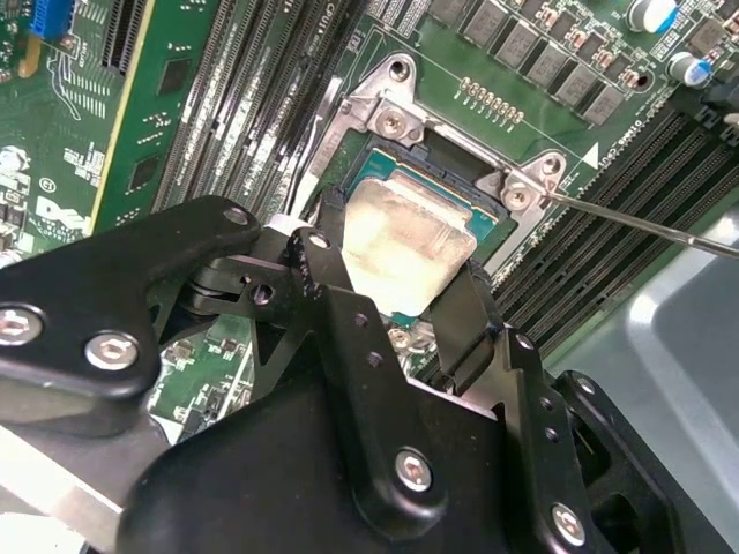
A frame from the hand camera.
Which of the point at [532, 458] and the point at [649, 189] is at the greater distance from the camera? The point at [649, 189]
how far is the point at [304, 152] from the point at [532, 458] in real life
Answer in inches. ~4.1 in
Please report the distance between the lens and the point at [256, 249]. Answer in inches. ~4.3 in
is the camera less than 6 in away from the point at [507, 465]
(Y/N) Y
